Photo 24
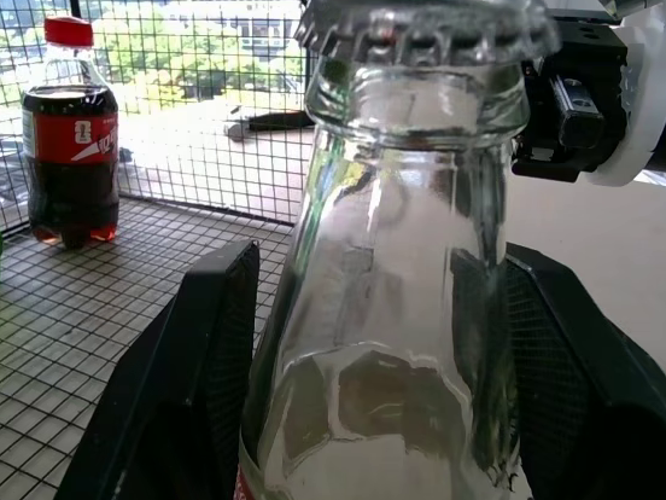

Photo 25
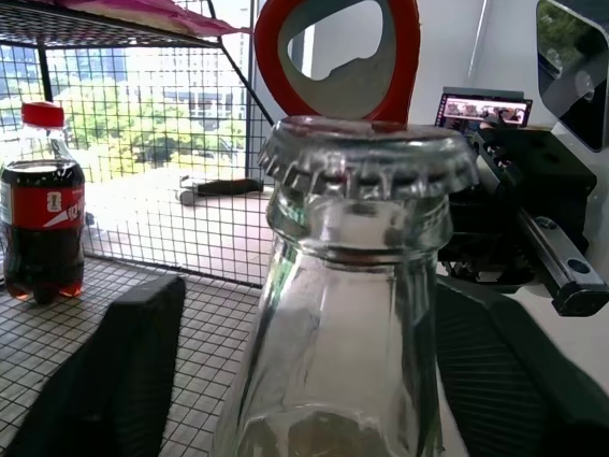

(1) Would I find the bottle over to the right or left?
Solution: Left.
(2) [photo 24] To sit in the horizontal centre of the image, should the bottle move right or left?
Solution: Right.
